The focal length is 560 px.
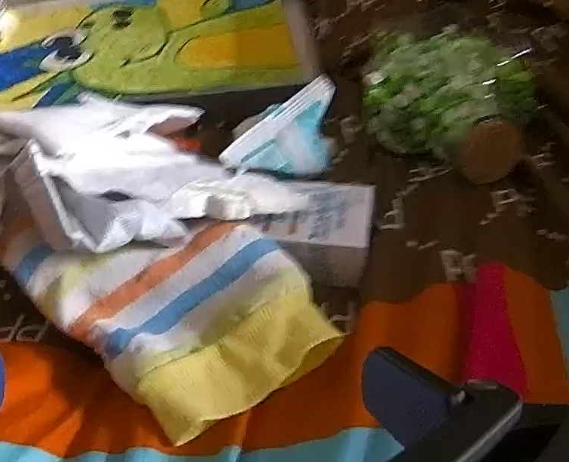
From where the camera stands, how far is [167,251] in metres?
0.285

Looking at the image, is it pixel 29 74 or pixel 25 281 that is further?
pixel 29 74

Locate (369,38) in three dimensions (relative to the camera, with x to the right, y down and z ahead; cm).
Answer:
(8.5, -17.8, 50.2)

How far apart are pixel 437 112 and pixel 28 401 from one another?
12.28 inches

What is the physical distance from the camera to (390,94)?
0.391 metres

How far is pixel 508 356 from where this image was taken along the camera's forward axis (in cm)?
24.7

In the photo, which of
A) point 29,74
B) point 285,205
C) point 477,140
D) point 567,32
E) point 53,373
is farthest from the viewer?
point 29,74

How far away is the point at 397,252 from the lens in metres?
0.321

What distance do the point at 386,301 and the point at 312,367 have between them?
56 mm

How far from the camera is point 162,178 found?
277mm

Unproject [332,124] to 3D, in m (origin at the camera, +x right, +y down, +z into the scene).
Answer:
(0.038, -0.081, 0.423)

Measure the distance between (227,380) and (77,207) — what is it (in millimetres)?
107

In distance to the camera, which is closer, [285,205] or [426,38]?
[285,205]

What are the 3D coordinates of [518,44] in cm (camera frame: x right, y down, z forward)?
(18.1, -13.6, 37.8)

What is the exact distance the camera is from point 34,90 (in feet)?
1.627

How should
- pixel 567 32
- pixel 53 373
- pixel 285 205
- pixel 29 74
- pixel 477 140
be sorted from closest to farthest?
pixel 53 373
pixel 285 205
pixel 477 140
pixel 567 32
pixel 29 74

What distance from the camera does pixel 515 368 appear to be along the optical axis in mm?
242

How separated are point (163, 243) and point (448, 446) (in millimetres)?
231

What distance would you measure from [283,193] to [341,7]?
13.84 inches

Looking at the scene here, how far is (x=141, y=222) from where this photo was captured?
0.237 meters

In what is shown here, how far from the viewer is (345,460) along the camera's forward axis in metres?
0.218

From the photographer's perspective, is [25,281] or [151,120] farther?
[151,120]

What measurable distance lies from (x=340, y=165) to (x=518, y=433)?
32.2 cm
